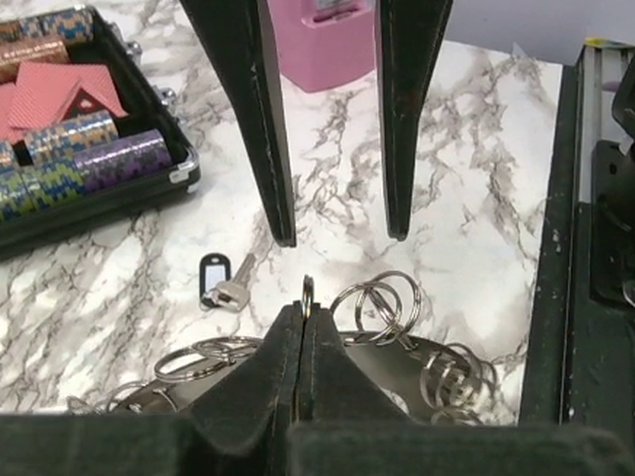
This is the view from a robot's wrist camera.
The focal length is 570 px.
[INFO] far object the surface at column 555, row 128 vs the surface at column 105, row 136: surface at column 555, row 128
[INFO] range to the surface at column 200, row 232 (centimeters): 44.1
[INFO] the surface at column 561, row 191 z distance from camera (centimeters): 49.3
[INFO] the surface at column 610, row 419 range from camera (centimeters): 34.6
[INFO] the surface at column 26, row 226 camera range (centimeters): 39.8
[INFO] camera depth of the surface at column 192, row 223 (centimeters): 44.7
